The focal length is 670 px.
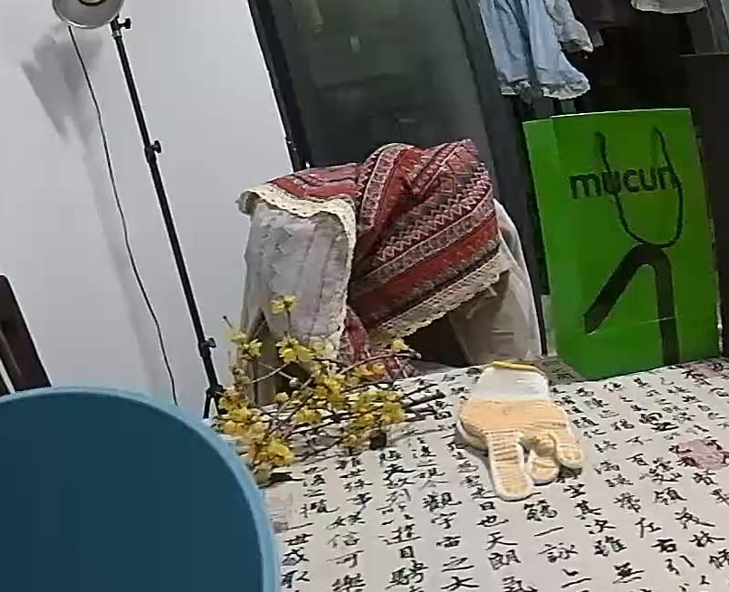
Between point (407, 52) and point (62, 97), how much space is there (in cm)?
108.3

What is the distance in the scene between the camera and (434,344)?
1.379 meters

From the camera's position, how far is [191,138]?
192.7 centimetres

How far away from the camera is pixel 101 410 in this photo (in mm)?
162

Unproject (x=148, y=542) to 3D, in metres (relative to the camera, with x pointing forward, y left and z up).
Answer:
(0.162, 0.056, -0.064)

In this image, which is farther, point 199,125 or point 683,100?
point 683,100

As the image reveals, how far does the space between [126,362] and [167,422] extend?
1876mm

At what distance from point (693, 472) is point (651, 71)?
305.5 cm

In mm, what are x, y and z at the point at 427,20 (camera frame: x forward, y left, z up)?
(2121, -236, 929)

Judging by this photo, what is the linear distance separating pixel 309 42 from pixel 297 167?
1.429 ft

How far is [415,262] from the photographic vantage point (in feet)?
4.018

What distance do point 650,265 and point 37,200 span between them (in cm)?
144.0

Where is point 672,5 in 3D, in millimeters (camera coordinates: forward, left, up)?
(2746, -1468, 1440)

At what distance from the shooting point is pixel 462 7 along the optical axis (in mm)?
2081

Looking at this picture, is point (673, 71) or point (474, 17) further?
point (673, 71)

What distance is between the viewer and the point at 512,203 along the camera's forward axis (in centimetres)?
219.9

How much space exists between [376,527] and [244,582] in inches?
14.20

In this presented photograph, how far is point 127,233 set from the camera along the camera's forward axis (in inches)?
75.44

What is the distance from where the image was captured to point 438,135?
218.9cm

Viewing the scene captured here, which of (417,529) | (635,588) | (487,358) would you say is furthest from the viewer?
(487,358)

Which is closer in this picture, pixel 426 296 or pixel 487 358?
pixel 426 296

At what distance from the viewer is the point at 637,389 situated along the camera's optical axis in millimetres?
642

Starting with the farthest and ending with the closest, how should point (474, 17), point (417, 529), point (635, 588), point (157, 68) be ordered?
1. point (474, 17)
2. point (157, 68)
3. point (417, 529)
4. point (635, 588)
